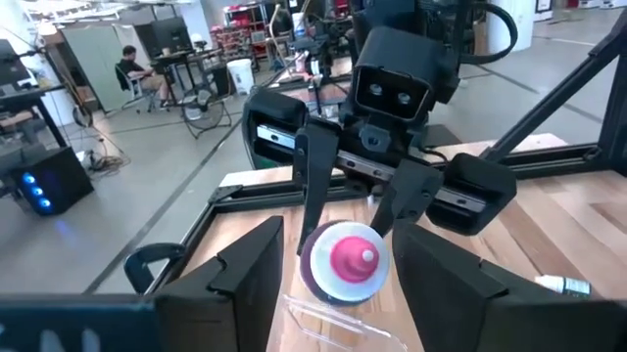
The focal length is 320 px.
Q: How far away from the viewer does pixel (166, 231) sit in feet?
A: approx. 7.9 ft
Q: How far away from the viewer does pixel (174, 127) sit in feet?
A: approx. 15.6 ft
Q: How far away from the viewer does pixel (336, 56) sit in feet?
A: approx. 6.5 ft
